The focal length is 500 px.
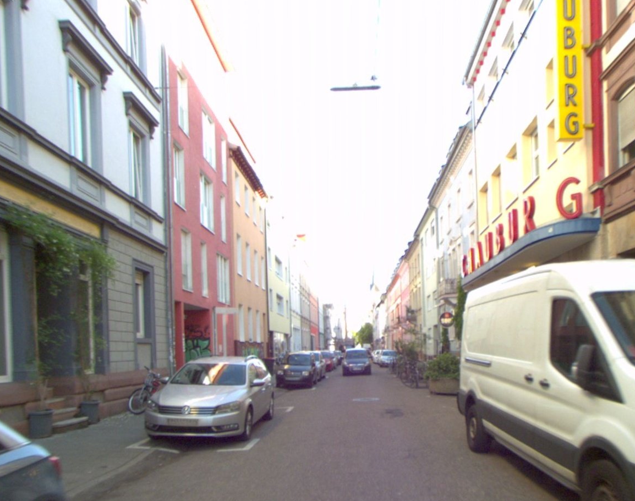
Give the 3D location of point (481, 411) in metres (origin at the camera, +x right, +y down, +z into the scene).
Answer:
(2.25, 2.16, 6.38)

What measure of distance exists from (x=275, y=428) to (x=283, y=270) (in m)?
29.2

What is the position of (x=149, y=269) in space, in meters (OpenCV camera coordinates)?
(-4.61, 0.61, 14.60)

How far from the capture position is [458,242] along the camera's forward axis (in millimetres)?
29774

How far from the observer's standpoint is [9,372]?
876 cm

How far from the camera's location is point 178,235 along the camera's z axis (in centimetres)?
1717

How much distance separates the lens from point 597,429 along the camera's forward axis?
3.36 m

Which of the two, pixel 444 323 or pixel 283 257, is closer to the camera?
pixel 444 323

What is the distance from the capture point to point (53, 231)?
966 centimetres

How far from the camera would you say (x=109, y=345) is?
11.8 meters

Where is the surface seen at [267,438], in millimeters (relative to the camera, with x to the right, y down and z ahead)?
(-957, 3653, 9401)

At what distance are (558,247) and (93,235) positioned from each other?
37.2 feet

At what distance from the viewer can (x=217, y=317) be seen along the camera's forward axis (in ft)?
68.3

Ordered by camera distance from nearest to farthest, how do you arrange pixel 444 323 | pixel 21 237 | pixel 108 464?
pixel 108 464
pixel 21 237
pixel 444 323

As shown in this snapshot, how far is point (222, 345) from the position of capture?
2113 cm

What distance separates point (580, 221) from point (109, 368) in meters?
11.9

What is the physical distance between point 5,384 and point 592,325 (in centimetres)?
916

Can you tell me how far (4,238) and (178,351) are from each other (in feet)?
27.0

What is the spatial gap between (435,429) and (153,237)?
32.0ft

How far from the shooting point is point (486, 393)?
6127mm

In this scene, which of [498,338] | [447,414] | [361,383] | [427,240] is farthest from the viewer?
[427,240]

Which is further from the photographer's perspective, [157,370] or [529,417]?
[157,370]

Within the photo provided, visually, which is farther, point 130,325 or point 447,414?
point 130,325
